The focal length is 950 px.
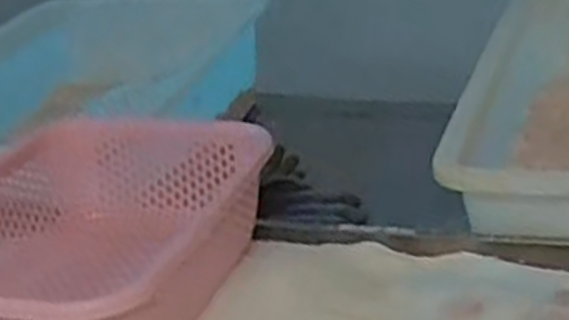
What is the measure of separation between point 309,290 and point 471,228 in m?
0.16

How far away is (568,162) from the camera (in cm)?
106.5

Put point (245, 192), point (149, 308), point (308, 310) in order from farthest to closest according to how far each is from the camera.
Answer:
point (245, 192) > point (308, 310) > point (149, 308)

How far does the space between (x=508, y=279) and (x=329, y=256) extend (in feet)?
0.54

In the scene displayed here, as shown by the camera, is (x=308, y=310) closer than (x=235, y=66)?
Yes

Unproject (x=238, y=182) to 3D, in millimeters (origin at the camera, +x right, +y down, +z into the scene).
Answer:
(-43, 21, 885)

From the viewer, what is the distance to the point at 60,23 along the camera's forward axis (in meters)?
1.48

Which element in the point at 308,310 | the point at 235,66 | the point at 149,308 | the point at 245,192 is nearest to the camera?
the point at 149,308

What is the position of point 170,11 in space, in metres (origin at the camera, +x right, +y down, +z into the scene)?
(-0.167, -0.217, 1.403)

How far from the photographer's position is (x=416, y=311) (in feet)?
2.43

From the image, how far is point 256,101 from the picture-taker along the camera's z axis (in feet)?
4.41

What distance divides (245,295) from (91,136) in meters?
0.26

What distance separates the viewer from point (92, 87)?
1.52 meters

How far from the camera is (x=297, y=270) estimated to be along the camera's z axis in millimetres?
847

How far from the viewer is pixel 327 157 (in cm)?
119.0

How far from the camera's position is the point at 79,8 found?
4.787 feet

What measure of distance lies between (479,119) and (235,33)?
446mm

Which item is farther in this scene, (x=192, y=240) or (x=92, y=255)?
(x=92, y=255)

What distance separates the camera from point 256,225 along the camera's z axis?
910mm

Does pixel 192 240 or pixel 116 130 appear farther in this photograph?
pixel 116 130

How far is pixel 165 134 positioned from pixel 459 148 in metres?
0.36

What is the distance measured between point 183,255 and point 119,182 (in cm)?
21.3

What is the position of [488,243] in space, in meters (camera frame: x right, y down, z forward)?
(0.181, 0.074, 0.844)
